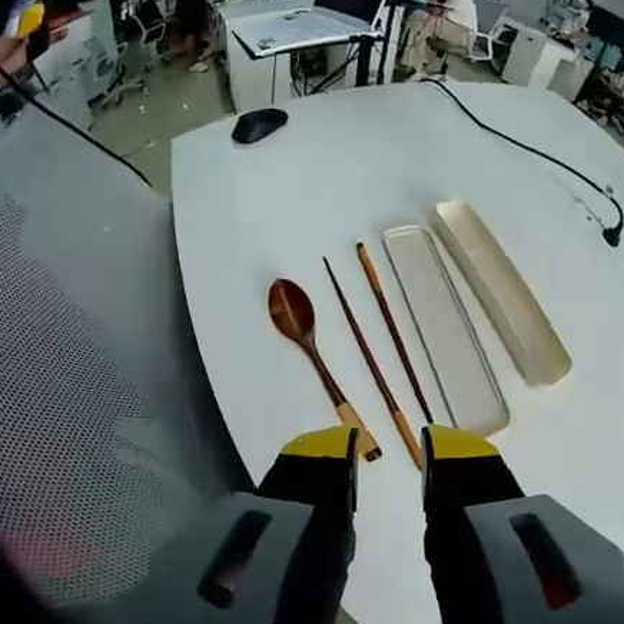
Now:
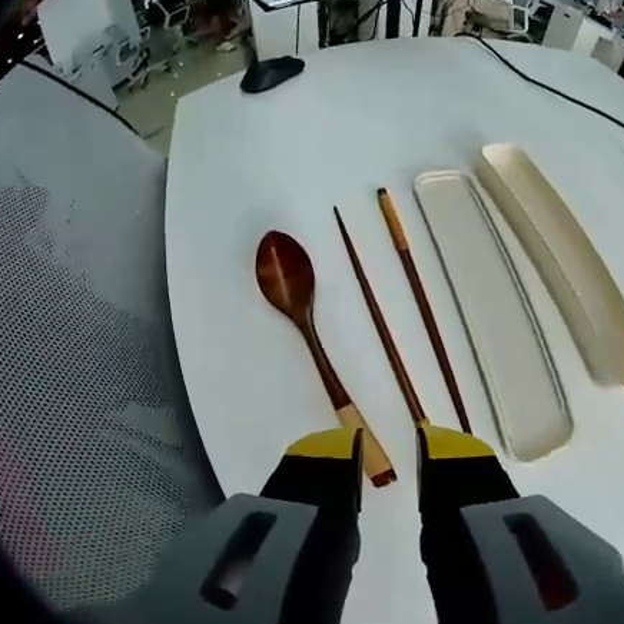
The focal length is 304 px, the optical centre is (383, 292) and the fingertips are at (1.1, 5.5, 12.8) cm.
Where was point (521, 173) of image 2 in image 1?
[468, 227]
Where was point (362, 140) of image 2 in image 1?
[341, 197]
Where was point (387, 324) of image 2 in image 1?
[368, 346]
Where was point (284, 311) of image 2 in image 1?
[293, 338]
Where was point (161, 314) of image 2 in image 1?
[174, 342]
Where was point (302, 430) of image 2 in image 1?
[302, 429]
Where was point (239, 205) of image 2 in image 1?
[244, 255]
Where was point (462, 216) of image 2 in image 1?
[422, 265]
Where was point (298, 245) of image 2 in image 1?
[299, 288]
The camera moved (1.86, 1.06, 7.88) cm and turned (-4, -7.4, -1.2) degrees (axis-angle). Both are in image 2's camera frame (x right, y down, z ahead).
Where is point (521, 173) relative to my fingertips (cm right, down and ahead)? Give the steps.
Match in image 1: (468, 227)
Lens distortion: too large to triangulate
Depth by eye ≈ 25.4 cm
Right of the camera ≈ 13.3 cm
Down from the camera ≈ -11.4 cm
Offset = (right, down, depth) − fingertips = (13.3, -11.4, 25.4) − (1.1, 5.5, 12.8) = (12.2, -16.9, 12.6) cm
Between the fingers? no
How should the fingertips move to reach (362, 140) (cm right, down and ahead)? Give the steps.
Match in image 1: (341, 197)
Lens distortion: too large to triangulate
Depth by eye ≈ 28.0 cm
Right of the camera ≈ -2.1 cm
Down from the camera ≈ -15.4 cm
Offset = (right, down, depth) − fingertips = (-2.1, -15.4, 28.0) − (1.1, 5.5, 12.8) = (-3.2, -20.9, 15.2) cm
Between the fingers? no
